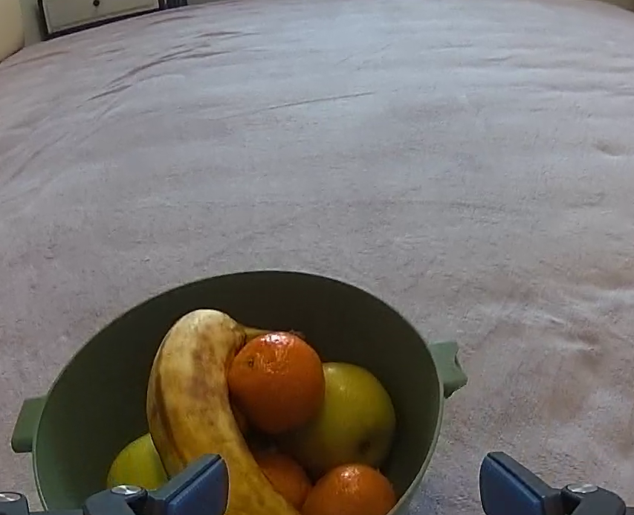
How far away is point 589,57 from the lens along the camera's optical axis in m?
0.921

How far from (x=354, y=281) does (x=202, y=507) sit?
31.0 centimetres

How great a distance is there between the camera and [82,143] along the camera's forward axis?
0.736 metres

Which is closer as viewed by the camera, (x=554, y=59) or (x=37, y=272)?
(x=37, y=272)

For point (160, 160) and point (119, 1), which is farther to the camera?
point (119, 1)

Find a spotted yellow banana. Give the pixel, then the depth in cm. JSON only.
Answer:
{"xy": [195, 399], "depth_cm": 23.2}

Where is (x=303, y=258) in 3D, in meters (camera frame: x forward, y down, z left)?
(0.452, 0.000, 0.011)

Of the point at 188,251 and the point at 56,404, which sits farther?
the point at 188,251

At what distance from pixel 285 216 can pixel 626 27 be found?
3.932 feet

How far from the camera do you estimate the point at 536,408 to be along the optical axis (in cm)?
31.1

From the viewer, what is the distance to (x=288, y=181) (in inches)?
22.23

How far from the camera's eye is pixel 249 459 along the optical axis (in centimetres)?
22.3

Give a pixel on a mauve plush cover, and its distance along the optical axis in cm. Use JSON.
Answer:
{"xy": [424, 148], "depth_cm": 60.5}

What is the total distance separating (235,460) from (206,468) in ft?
0.305

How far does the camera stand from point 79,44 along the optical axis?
140.0cm

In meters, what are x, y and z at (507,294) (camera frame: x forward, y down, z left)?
(0.396, 0.026, -0.141)

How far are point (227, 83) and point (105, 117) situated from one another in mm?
200

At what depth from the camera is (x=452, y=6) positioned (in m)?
1.281

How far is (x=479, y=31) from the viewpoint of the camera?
3.476 ft
